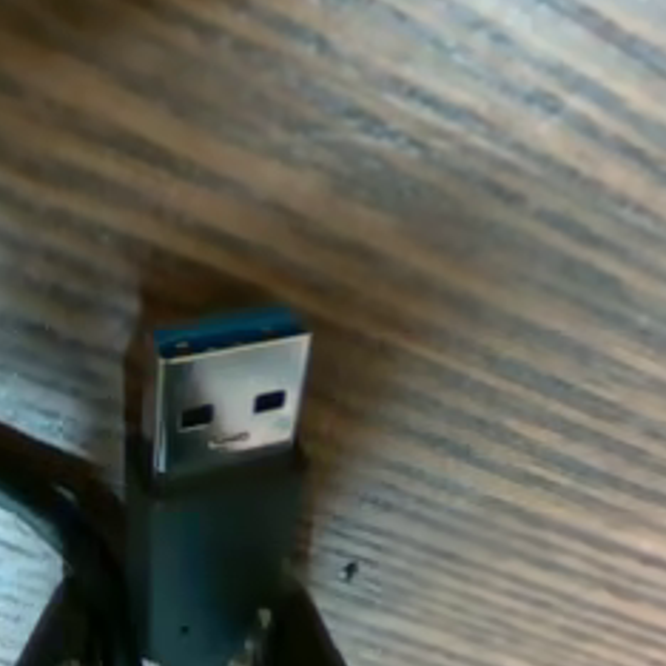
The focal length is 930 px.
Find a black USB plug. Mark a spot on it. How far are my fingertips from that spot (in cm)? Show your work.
Where the fingertips would meet: pixel (192, 626), depth: about 9.5 cm
Black USB plug: pixel (214, 451), depth: about 7.7 cm
Forward = object depth - fingertip depth = 7.7 - 9.5 = -1.8 cm
Right of the fingertips: about 0.2 cm
Down from the fingertips: about -2.1 cm
Straight-line distance = sqrt(forward^2 + right^2 + down^2) = sqrt((-1.8)^2 + 0.2^2 + (-2.1)^2) = 2.8 cm
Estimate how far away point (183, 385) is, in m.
0.072
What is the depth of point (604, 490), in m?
0.085
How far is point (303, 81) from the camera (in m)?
0.064
